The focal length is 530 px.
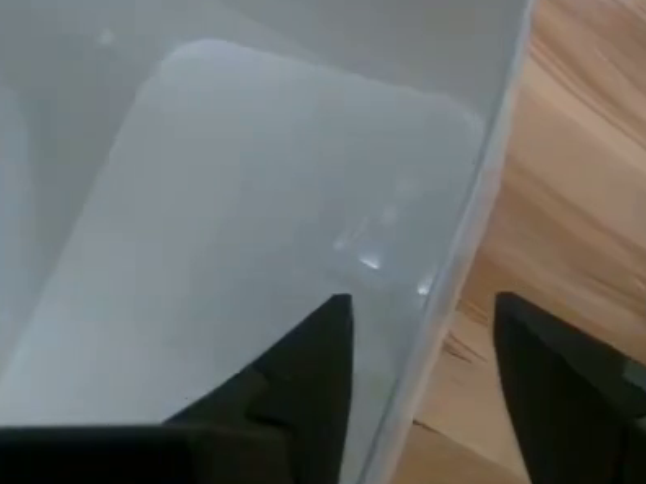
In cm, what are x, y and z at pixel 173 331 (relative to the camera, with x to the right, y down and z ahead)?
(-6.0, 3.6, 22.4)

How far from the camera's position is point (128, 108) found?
0.734 feet

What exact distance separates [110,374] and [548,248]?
214 millimetres

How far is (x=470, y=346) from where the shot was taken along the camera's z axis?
10.17 inches

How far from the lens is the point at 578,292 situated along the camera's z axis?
26.8 cm

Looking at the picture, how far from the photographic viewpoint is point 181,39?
0.22m

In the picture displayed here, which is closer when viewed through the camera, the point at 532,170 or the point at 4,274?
the point at 4,274

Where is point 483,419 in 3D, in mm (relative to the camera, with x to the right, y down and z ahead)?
(81, 89, 259)

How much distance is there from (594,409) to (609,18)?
283 millimetres

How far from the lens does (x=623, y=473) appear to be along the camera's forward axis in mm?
58

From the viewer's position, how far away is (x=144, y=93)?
0.22m

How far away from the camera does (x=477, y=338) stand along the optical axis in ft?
0.85

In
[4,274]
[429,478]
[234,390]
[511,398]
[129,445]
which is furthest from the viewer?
[429,478]

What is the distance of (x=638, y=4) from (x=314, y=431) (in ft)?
1.04

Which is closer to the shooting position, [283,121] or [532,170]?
[283,121]

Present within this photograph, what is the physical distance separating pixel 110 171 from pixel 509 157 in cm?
18.7

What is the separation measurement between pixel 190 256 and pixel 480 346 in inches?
5.71

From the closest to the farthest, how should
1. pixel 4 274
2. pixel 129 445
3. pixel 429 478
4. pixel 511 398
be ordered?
pixel 129 445, pixel 511 398, pixel 4 274, pixel 429 478

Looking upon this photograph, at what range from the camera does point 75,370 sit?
0.23 m

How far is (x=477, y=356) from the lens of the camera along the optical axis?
25.9cm

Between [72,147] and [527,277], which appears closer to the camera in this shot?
[72,147]

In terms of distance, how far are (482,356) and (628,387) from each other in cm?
20.4

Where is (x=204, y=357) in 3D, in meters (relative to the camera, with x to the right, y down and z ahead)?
(-0.047, 0.047, 0.223)
